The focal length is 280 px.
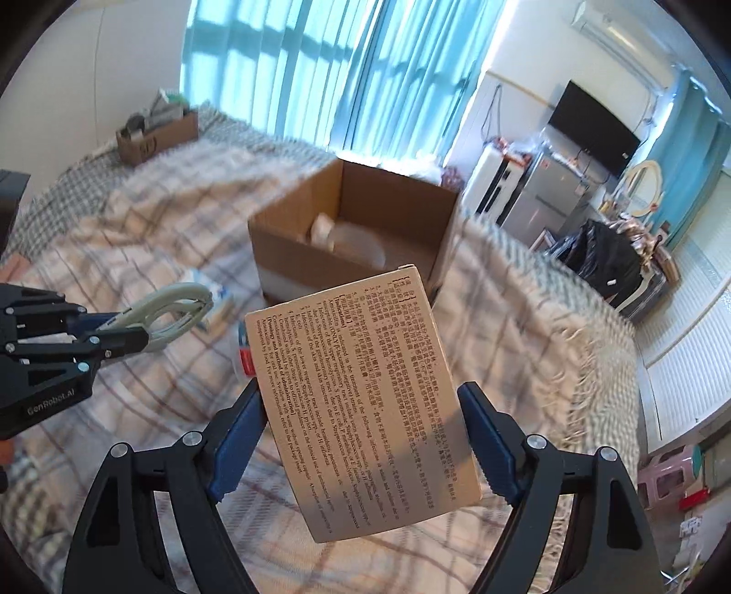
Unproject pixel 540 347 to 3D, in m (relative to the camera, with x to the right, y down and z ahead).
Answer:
(0.239, 0.056, 0.331)

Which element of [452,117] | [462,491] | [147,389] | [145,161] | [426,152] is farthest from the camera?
[426,152]

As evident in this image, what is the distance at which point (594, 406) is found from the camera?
306 mm

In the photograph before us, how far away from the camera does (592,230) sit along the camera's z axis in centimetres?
92.8

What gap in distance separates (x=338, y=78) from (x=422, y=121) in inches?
29.12

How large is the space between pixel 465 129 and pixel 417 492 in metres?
2.26

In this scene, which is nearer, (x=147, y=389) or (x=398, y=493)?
(x=398, y=493)

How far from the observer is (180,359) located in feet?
0.81

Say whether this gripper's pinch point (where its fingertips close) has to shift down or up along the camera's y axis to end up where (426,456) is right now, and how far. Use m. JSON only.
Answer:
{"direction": "down", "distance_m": 0.018}

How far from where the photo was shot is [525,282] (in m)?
0.40

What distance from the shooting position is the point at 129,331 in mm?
139

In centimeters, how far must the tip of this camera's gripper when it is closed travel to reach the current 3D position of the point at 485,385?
22.7

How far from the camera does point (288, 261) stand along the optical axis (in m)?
0.25

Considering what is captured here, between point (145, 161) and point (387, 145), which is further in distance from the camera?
point (387, 145)

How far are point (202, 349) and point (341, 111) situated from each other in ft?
7.49

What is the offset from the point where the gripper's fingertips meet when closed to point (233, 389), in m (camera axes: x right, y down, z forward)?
(-0.131, 0.045, 0.117)

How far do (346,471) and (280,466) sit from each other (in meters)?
0.15

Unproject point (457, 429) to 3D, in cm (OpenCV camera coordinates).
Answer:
(3.4, 4.5, 9.3)

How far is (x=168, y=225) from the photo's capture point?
34.3 cm

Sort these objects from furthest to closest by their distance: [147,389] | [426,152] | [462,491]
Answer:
[426,152]
[147,389]
[462,491]

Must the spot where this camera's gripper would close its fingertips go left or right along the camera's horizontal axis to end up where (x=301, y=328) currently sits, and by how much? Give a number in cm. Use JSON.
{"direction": "left", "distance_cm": 2.5}

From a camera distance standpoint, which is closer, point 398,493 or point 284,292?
point 398,493

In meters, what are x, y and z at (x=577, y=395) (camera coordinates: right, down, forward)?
(0.300, 0.125, 0.302)

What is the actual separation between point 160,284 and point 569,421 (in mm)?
557

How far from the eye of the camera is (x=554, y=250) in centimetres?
108.5

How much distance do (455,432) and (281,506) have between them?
12.8 cm

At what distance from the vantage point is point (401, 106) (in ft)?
5.89
